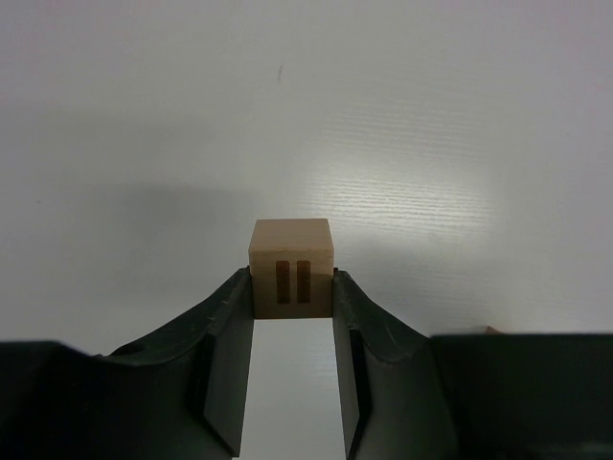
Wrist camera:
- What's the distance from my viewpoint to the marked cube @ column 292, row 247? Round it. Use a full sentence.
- The marked cube @ column 292, row 247 lies at roughly 5in from the camera.
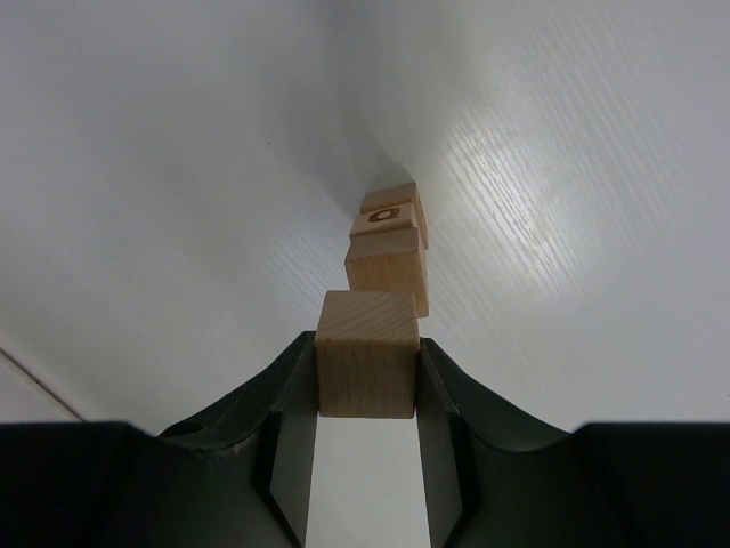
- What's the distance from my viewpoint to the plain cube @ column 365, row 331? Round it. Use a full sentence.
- The plain cube @ column 365, row 331 lies at roughly 5in from the camera.
